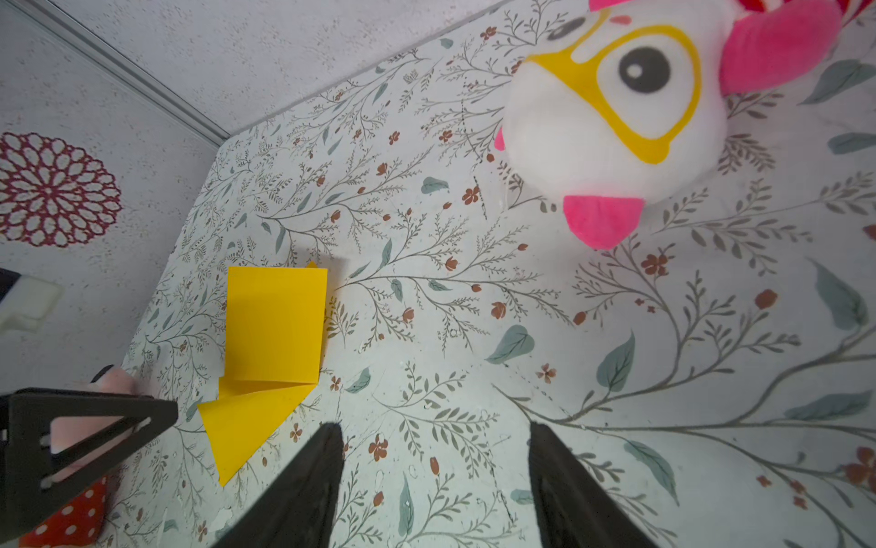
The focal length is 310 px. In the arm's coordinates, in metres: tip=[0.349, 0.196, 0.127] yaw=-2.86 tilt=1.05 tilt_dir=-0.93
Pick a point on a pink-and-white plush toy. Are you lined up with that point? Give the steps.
Pink-and-white plush toy: pixel (612, 104)
Where the gripper would land if lowered vertically: (532, 439)
Offset right in the picture ≈ 0.079 m
Offset up in the picture ≈ 0.128 m
Picture right, in the arm's axes = (cos(yaw), sin(yaw)) = (cos(-2.86), sin(-2.86)) = (-0.961, -0.278)
Picture up, in the arm's axes = (-sin(yaw), cos(yaw)) = (0.278, -0.961)
Move = offset right × picture right + offset up × picture up = 0.079 × (-0.961, -0.278) + 0.128 × (0.278, -0.961) = (-0.040, -0.145) m
Goal = tip + move = (0.349, 0.196) + (-0.040, -0.145) = (0.309, 0.051) m
Length of the move = √((-0.040)² + (-0.145)²) = 0.150 m
Lined up (within 0.02 m)? 0.150 ≥ 0.02, so no
